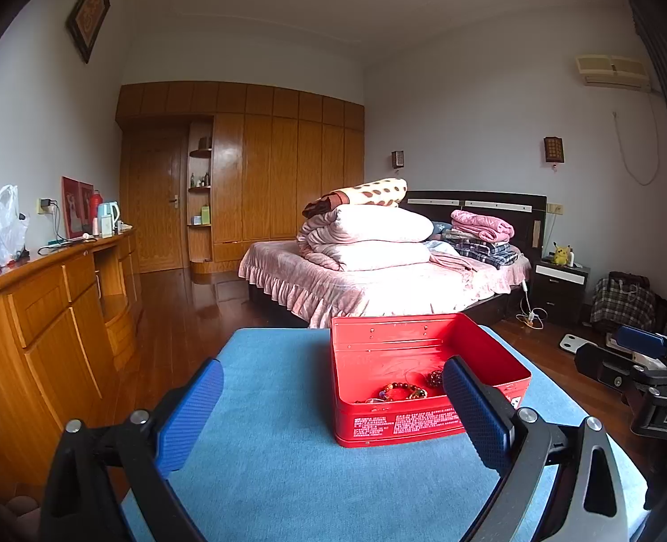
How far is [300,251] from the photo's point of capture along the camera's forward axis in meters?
1.640

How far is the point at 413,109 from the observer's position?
3.089 m

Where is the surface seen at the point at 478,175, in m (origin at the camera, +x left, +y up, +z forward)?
(-1.544, 1.030, 2.505)

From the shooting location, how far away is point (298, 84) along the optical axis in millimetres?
3275

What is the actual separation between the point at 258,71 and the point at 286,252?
116.39 inches

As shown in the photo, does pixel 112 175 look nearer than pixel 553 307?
No

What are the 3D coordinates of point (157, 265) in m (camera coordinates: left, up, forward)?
(2.476, 0.092, 3.280)

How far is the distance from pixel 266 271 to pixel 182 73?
298.9 centimetres

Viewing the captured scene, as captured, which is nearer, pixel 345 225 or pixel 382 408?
pixel 382 408

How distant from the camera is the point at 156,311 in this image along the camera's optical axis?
6.551ft

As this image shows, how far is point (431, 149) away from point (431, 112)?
1.714 feet

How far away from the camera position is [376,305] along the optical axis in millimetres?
1084

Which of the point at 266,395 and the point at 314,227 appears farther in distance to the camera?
the point at 314,227

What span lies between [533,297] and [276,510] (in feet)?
7.762

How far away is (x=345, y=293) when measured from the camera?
1141 millimetres

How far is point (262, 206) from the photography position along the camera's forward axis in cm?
342.8

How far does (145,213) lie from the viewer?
3.074 meters
